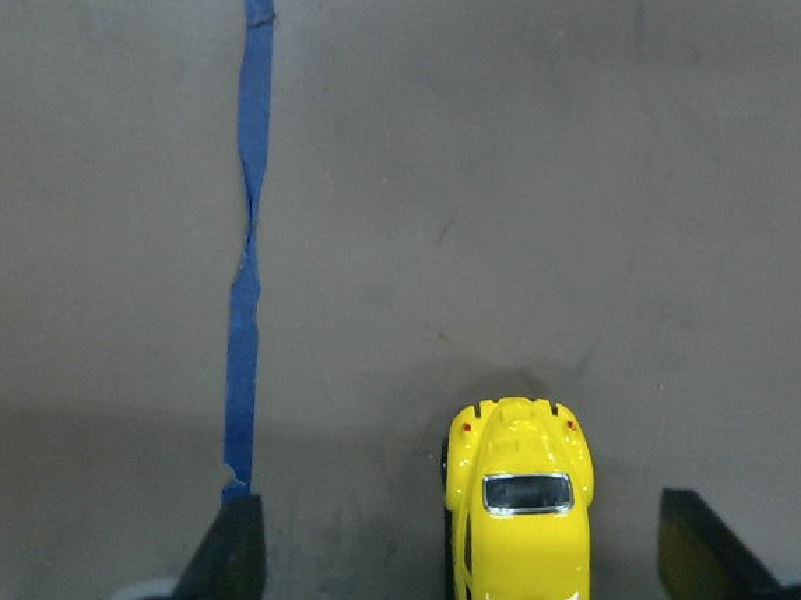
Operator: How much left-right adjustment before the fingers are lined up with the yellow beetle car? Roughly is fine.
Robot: right 2 centimeters
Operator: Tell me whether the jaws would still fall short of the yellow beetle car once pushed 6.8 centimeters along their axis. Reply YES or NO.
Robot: NO
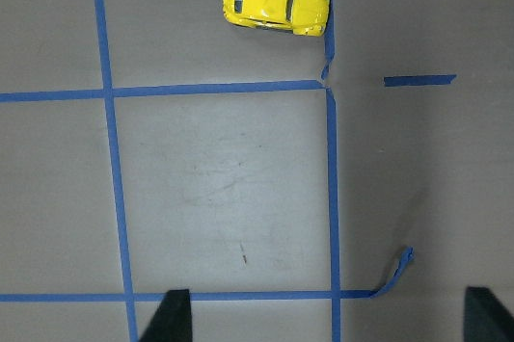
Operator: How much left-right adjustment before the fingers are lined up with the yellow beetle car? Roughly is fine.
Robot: left 5 centimeters
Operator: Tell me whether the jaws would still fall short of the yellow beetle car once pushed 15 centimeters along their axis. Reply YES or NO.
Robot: YES
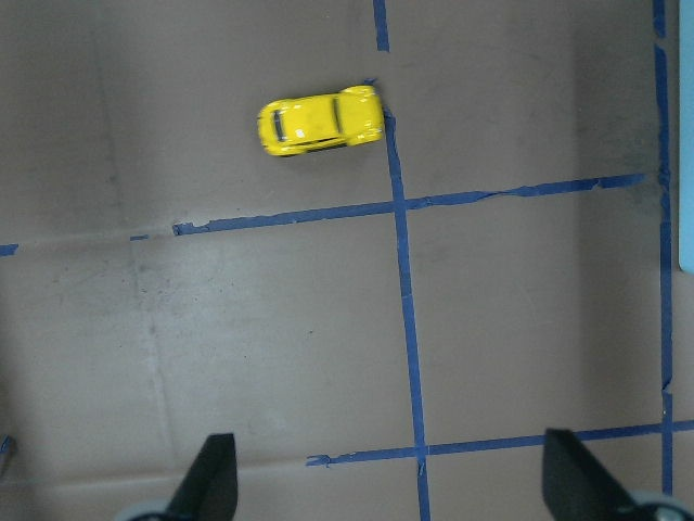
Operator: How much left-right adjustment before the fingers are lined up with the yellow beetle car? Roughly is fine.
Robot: left 5 centimeters
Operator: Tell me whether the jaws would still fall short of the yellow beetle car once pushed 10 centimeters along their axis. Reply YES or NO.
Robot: YES
